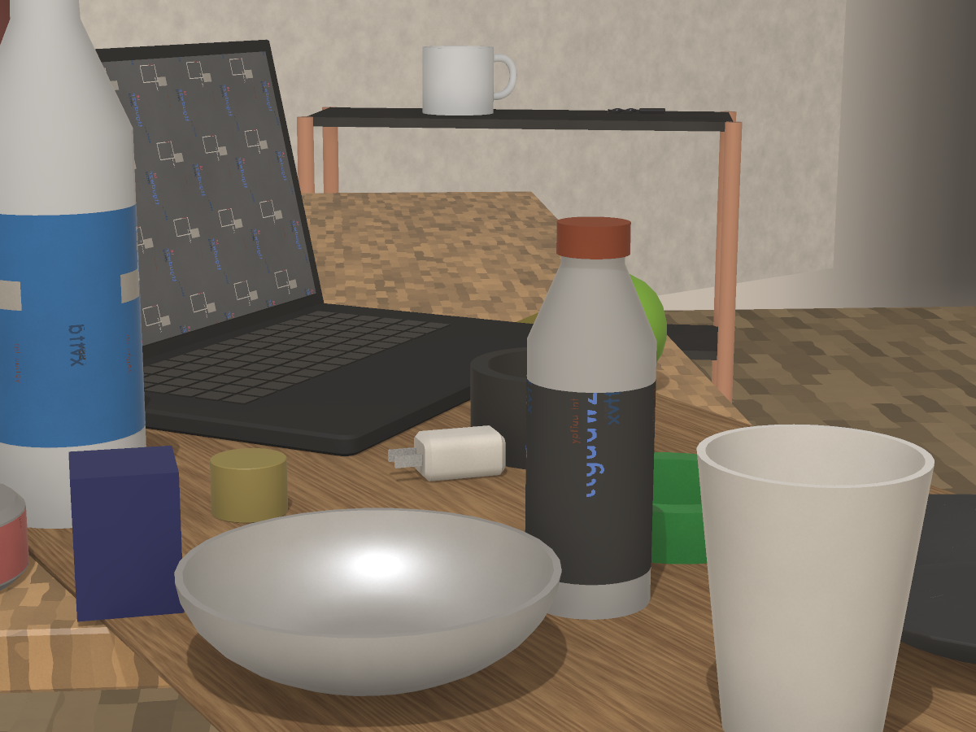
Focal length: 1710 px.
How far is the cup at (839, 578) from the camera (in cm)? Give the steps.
Physical size ≈ 6.7 cm
Endpoints: (708, 578), (912, 578)
Size in the image = 912 - 708 = 204 px
Depth = focal length · physical size / size in the image = 1710 · 6.7 / 204 = 56.2 cm
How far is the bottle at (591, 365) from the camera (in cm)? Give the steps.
Physical size ≈ 16.4 cm
Endpoints: (586, 619), (594, 216)
Size in the image = √((594 - 586)² + (619 - 216)²) = 403 px
Depth = focal length · physical size / size in the image = 1710 · 16.4 / 403 = 69.6 cm
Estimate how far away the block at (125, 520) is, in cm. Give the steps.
Physical size ≈ 7.1 cm
Endpoints: (122, 448), (131, 617)
Size in the image = √((131 - 122)² + (617 - 448)²) = 169 px
Depth = focal length · physical size / size in the image = 1710 · 7.1 / 169 = 71.8 cm
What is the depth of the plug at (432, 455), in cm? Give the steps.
Physical size ≈ 6.2 cm
Endpoints: (388, 459), (505, 449)
Size in the image = √((505 - 388)² + (459 - 449)²) = 117 px
Depth = focal length · physical size / size in the image = 1710 · 6.2 / 117 = 90.6 cm
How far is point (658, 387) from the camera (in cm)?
111.4
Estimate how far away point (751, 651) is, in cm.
57.2
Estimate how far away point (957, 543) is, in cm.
77.3
